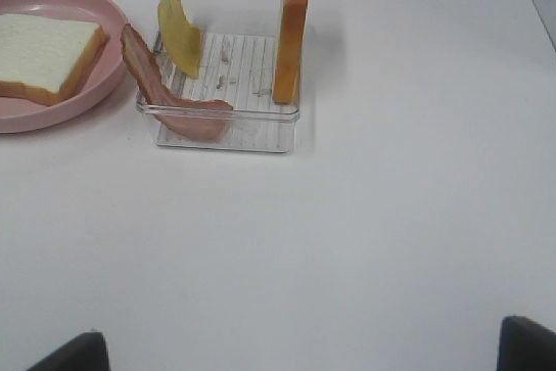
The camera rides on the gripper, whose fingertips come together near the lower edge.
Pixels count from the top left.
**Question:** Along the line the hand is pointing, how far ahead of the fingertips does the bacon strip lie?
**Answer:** around 33.2cm

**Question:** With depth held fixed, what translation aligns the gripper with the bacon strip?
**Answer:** left: 11.9cm, then up: 4.9cm

